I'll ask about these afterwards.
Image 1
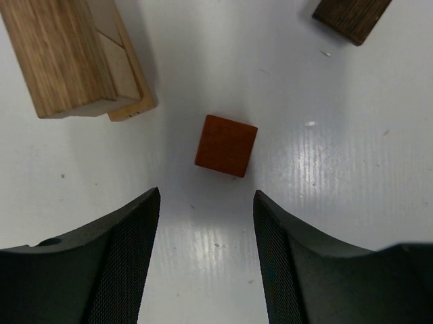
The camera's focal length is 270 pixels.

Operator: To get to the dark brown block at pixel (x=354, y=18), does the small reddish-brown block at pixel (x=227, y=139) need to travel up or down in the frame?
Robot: up
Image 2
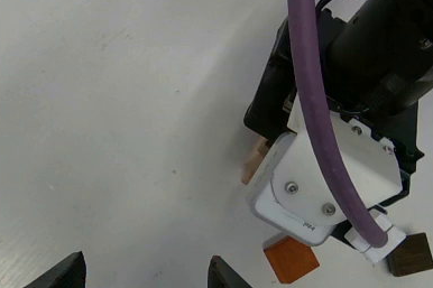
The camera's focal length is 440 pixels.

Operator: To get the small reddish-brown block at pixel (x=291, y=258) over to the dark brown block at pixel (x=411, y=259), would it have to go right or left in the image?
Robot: right
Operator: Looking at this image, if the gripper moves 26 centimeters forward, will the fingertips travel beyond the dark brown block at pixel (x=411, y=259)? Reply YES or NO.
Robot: YES
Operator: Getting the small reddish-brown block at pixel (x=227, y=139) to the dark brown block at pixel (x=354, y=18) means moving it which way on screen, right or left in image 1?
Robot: right
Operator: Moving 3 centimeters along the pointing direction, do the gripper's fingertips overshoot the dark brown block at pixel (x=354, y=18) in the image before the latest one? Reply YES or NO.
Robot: NO
